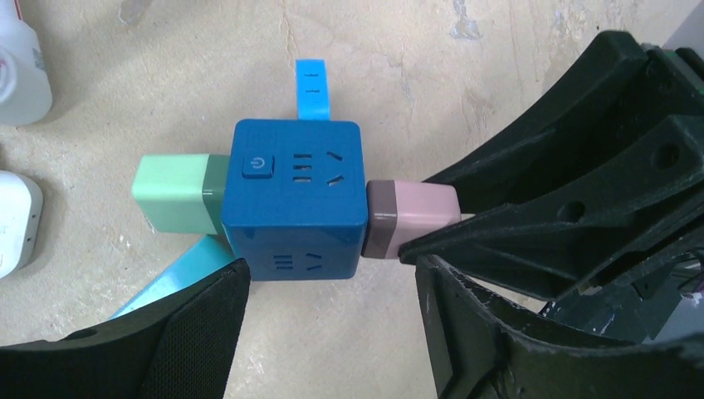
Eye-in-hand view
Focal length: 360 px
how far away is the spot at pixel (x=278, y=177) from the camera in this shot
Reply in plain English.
The spot at pixel (x=278, y=177) lies at roughly 15.0 centimetres from the camera.
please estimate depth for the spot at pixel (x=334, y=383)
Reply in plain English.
The camera sees the spot at pixel (x=334, y=383) at a depth of 25.6 centimetres.
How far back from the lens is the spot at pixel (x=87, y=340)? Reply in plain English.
The estimated depth of the spot at pixel (x=87, y=340) from the camera is 6.6 centimetres.
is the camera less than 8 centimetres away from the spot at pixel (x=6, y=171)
Nope.
